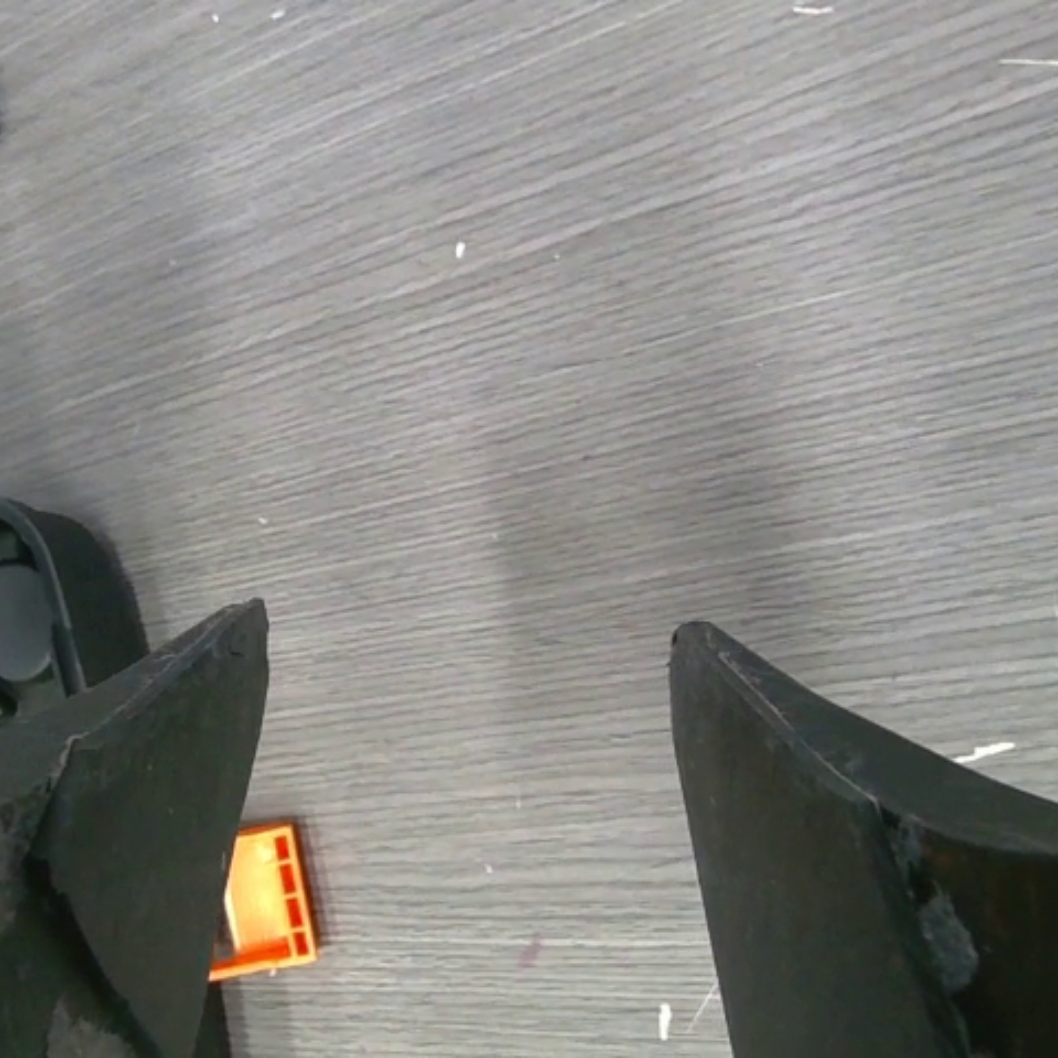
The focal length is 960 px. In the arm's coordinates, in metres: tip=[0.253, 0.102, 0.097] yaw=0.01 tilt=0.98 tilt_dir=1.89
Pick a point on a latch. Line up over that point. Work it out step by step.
Latch: at (267, 893)
Going straight down, the gripper lands at: (621, 613)
Gap right in the image: about -0.097 m
Gap up in the image: about -0.079 m
Image right, in the arm's axes = (cos(yaw), sin(yaw)) = (cos(0.01), sin(0.01)) = (1.000, 0.010)
Image up, in the arm's axes = (-sin(yaw), cos(yaw)) = (-0.010, 1.000)
Move = gap right * image right + gap up * image up = -0.097 * (1.000, 0.010) + (-0.079) * (-0.010, 1.000) = (-0.096, -0.080) m
Goal = tip + move = (0.253, 0.102) + (-0.096, -0.080) = (0.157, 0.022) m
Distance to move = sqrt((-0.096)^2 + (-0.080)^2) = 0.125 m
Already lined up (within 0.02 m)? 0.125 >= 0.02, so no
